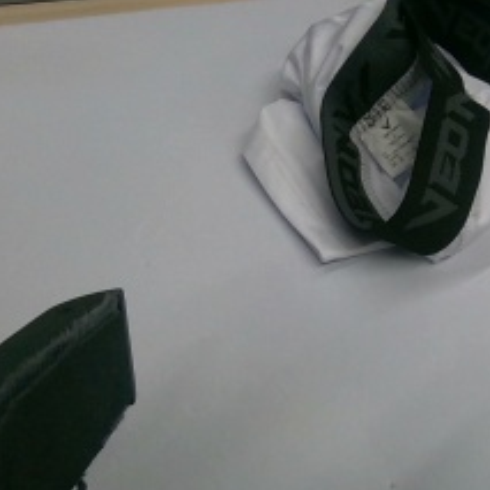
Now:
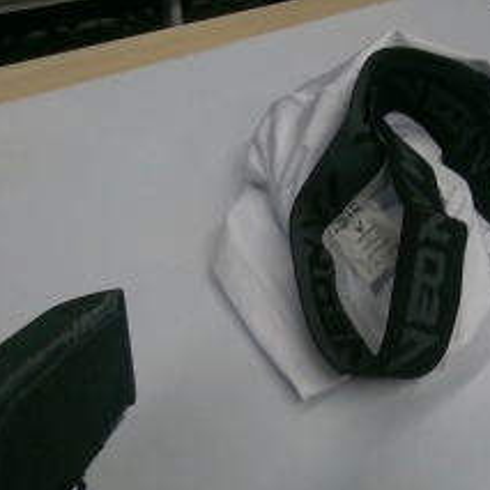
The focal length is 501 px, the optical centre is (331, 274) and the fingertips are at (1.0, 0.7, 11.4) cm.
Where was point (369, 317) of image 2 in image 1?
[390, 204]
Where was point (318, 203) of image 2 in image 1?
[349, 95]
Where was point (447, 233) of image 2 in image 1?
[471, 113]
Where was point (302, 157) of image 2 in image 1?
[336, 55]
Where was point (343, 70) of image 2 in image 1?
out of view
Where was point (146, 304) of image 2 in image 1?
[179, 192]
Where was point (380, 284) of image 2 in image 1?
[404, 177]
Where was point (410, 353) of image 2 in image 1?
[430, 215]
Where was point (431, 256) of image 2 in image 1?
[455, 129]
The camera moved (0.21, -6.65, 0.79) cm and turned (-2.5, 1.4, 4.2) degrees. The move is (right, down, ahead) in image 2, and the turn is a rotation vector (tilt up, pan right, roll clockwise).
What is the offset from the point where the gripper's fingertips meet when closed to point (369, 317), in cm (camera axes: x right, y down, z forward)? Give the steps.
In image 1: (390, 204)
Lens distortion: small
Corrected for the turn = (390, 204) rotated by (2.5, -1.4, -4.2) degrees = (372, 178)
Disparity in y = 178 − 317 = -139 px
Pixels from centre = 178 − 274 = -96 px
Depth = (focal length × move down − pixels from centre × move ahead) / disparity = (501 × (-6.65) − (-96) × 0.79) / (-139) = (-3331.65 − (-75.84)) / (-139) = -3255.81 / (-139) = 23.4 cm
Right of the camera = (x − centre x) × depth / focal length = (369 − 331) × 23.4 / 501 = 1.8 cm
Down from the camera = (y − centre y) × depth / focal length = (317 − 274) × 23.4 / 501 = 2.0 cm
From the fingertips = (right, down, depth) − fingertips = (1.8, 2.0, 23.4) − (1.0, 0.7, 11.4) = (0.8, 1.3, 12.0) cm
Is that point where the fingertips would close? no
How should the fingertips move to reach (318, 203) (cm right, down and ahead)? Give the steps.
In image 1: (349, 95)
Lens distortion: small
Corrected for the turn = (349, 95) rotated by (2.5, -1.4, -4.2) degrees = (323, 70)
Disparity in y = 70 − 203 = -133 px
Pixels from centre = 70 − 274 = -204 px
Depth = (focal length × move down − pixels from centre × move ahead) / disparity = (501 × (-6.65) − (-204) × 0.79) / (-133) = (-3331.65 − (-161.16)) / (-133) = -3170.49 / (-133) = 23.8 cm
Right of the camera = (x − centre x) × depth / focal length = (318 − 331) × 23.8 / 501 = -0.6 cm
Down from the camera = (y − centre y) × depth / focal length = (203 − 274) × 23.8 / 501 = -3.4 cm
From the fingertips = (right, down, depth) − fingertips = (-0.6, -3.4, 23.8) − (1.0, 0.7, 11.4) = (-1.6, -4.1, 12.4) cm
Is that point where the fingertips would close? no
